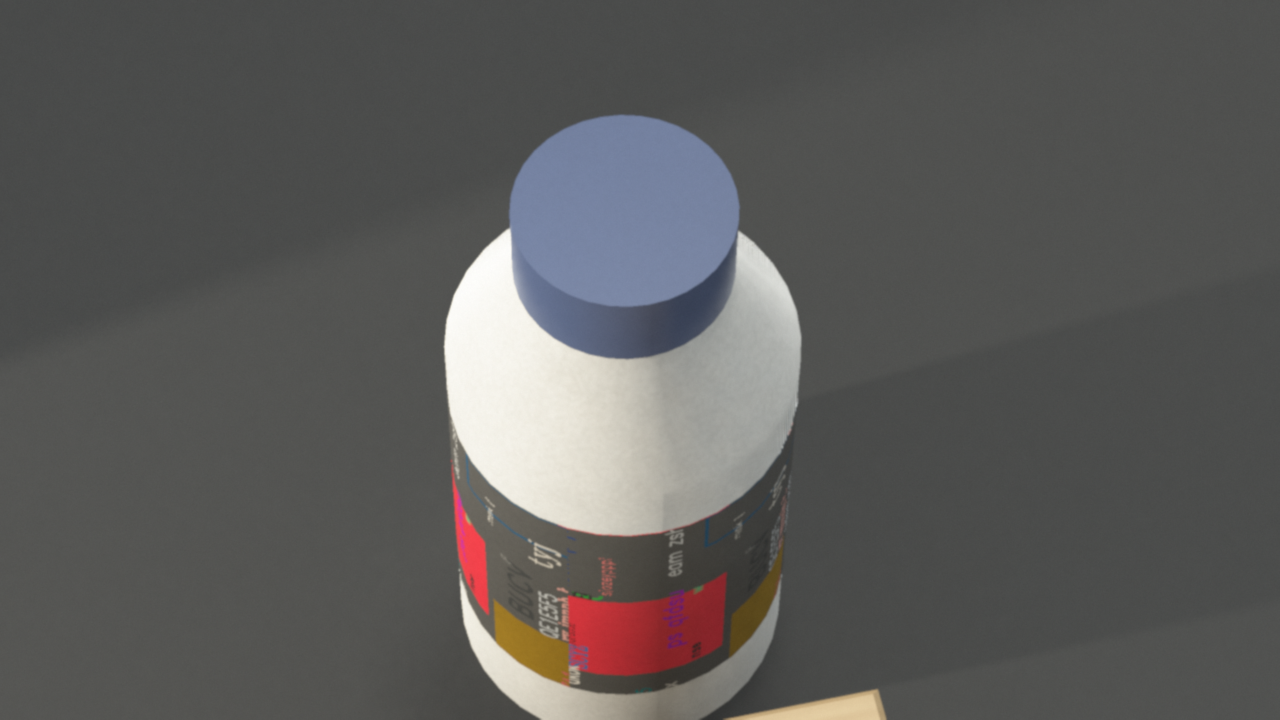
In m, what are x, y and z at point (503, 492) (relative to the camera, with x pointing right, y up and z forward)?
(-0.019, -0.018, 0.515)

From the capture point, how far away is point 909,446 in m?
0.594

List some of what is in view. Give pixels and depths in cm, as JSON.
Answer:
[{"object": "bottle", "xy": [622, 431], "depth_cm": 49.8}]

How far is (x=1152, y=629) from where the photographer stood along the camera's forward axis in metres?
0.578

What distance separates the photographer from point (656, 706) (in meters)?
0.559

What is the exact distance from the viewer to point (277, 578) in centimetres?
58.1

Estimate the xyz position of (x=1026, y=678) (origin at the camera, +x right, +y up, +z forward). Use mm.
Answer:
(59, -49, 573)

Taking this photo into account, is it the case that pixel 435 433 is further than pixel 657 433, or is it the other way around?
pixel 435 433

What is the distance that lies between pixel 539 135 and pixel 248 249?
53mm

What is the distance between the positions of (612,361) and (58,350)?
14.1 centimetres

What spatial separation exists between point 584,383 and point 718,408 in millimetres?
19

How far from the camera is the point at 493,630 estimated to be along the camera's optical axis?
55.6 cm

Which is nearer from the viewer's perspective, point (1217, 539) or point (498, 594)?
point (498, 594)

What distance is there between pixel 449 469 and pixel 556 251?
0.371ft

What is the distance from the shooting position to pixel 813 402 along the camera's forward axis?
1.963ft

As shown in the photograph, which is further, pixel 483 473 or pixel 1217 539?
pixel 1217 539

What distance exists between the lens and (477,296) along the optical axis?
1.673 ft

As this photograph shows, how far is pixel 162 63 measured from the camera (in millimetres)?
632
